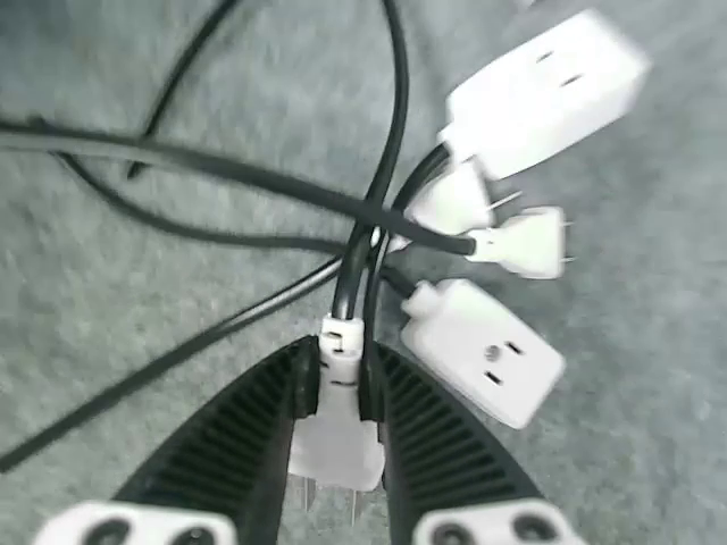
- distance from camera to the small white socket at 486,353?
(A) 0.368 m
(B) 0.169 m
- B
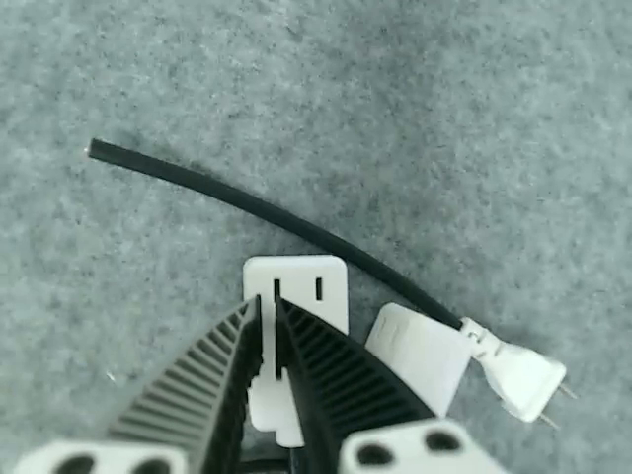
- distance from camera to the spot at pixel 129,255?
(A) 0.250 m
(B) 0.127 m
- B
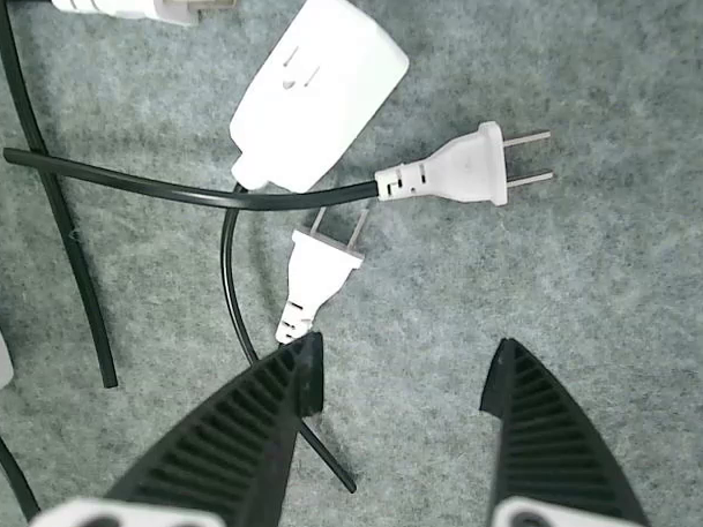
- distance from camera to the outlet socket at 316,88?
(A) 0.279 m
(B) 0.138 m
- B
